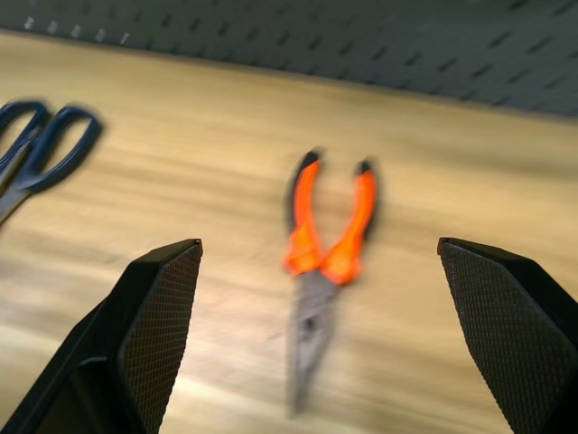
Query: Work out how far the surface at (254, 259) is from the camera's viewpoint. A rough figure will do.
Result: Approx. 22 cm
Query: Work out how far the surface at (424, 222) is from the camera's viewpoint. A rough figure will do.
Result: Approx. 24 cm
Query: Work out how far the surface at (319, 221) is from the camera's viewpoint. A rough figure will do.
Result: Approx. 24 cm
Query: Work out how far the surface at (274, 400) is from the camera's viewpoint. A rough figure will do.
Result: Approx. 19 cm
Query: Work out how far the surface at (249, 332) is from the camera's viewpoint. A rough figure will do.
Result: Approx. 20 cm
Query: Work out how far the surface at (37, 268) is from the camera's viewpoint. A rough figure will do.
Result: Approx. 22 cm
